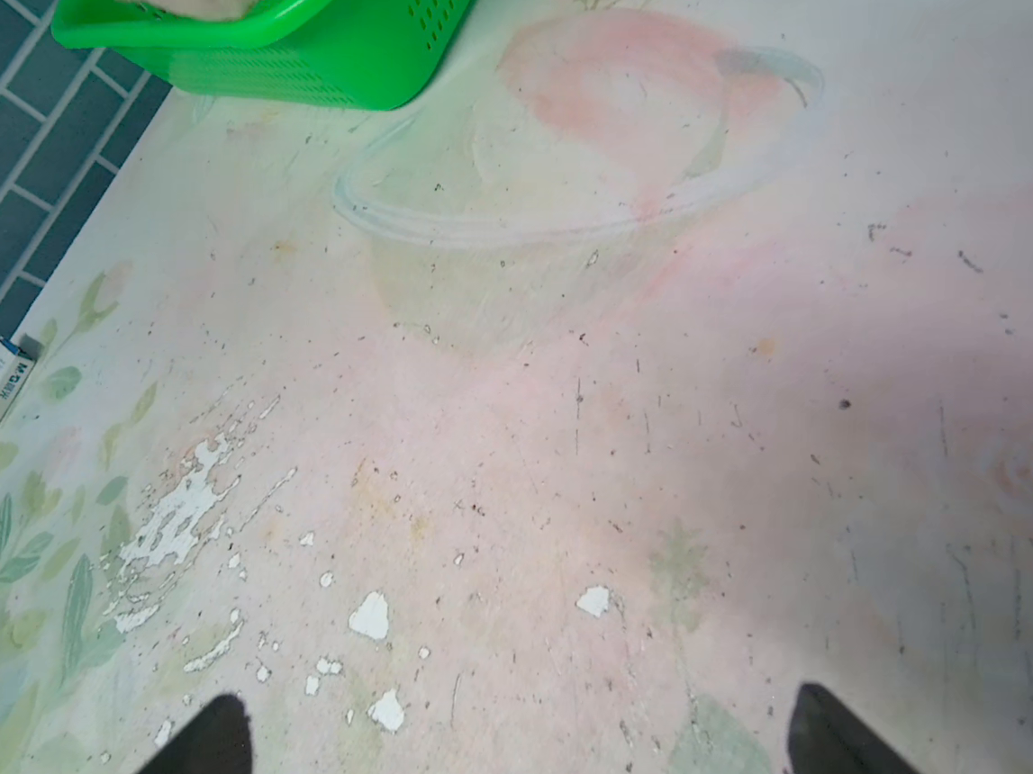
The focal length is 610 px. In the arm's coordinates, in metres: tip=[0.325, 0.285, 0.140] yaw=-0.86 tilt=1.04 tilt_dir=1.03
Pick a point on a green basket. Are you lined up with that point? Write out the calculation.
Green basket: at (346, 39)
Going straight down, the gripper lands at: (688, 718)
Offset right in the image: about -0.119 m
Offset up in the image: about 0.298 m
Image right, in the arm's axes = (cos(yaw), sin(yaw)) = (cos(-0.86), sin(-0.86)) = (0.652, -0.758)
Image up, in the arm's axes = (-sin(yaw), cos(yaw)) = (0.758, 0.652)
Move = offset right * image right + offset up * image up = -0.119 * (0.652, -0.758) + 0.298 * (0.758, 0.652) = (0.148, 0.284) m
Goal = tip + move = (0.325, 0.285) + (0.148, 0.284) = (0.473, 0.569) m
Distance to move = sqrt(0.148^2 + 0.284^2) = 0.320 m
Lined up (within 0.02 m)? 0.320 >= 0.02, so no
